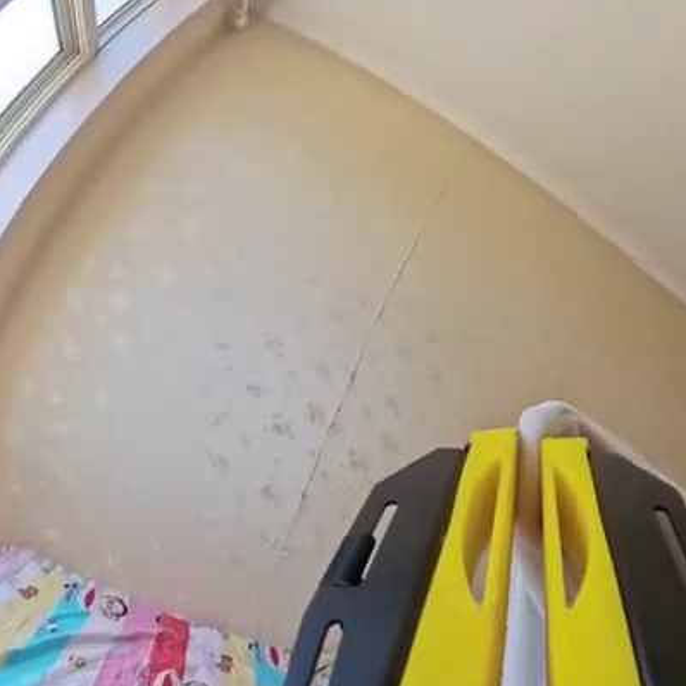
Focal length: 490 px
**Question:** Estimate the camera's range to pixel (585, 176). Give it in metres.
**Answer:** 2.34

**Question:** Estimate the camera's range to pixel (438, 42). Give it in metres.
**Answer:** 2.14

**Question:** Estimate the camera's range to pixel (355, 299). Give it in metres.
**Answer:** 2.13

**Question:** Estimate the camera's range to pixel (598, 204). Give it in metres.
**Answer:** 2.43

**Question:** Estimate the camera's range to pixel (473, 37). Give it in metres.
**Answer:** 2.03

**Question:** Estimate the camera's range to pixel (674, 407). Give it in metres.
**Answer:** 2.38

**Question:** What's the camera depth reading for pixel (583, 214)? Give it in metres.
**Answer:** 2.55

